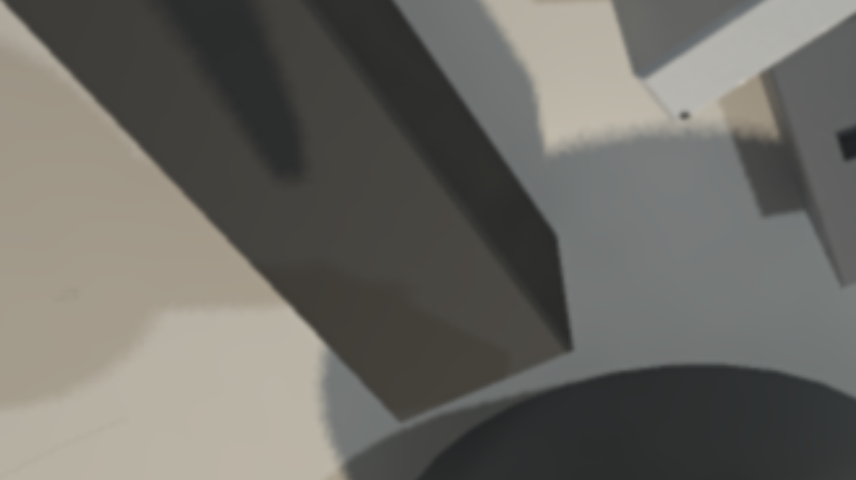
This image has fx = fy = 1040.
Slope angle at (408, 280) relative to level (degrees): 0
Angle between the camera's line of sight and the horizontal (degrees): 51
